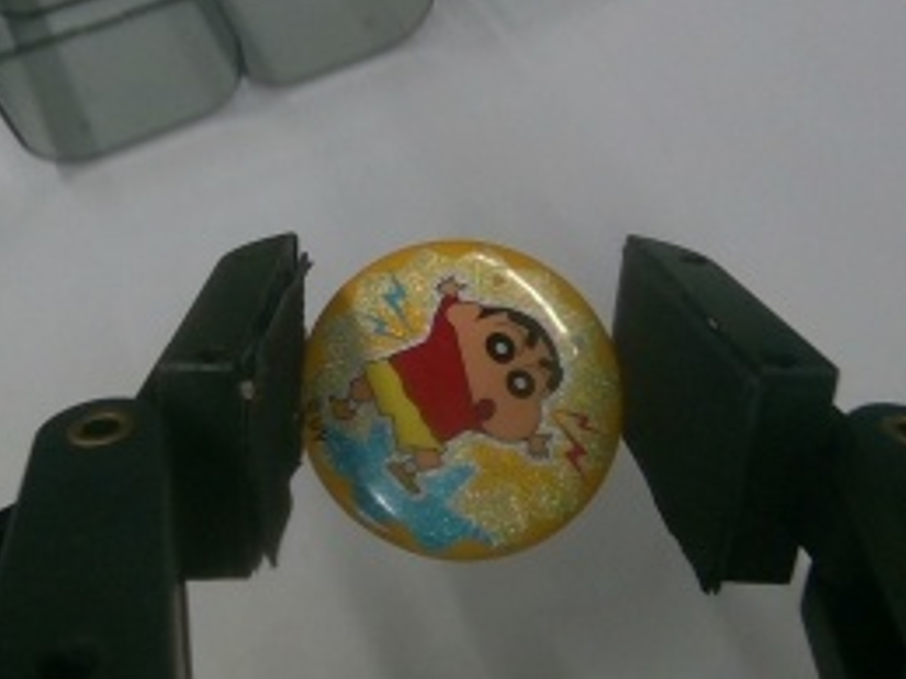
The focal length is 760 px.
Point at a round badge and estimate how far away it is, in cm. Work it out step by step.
Location: (459, 365)
Edges: (463, 243), (463, 558)
Size in the image = 558 − 243 = 315 px
Real size ≈ 3.6 cm
Distance = focal length × real size ÷ size in the image = 760 × 3.6 ÷ 315 = 8.7 cm
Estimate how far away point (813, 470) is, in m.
0.068
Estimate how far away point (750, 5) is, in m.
0.248
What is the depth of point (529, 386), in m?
0.087
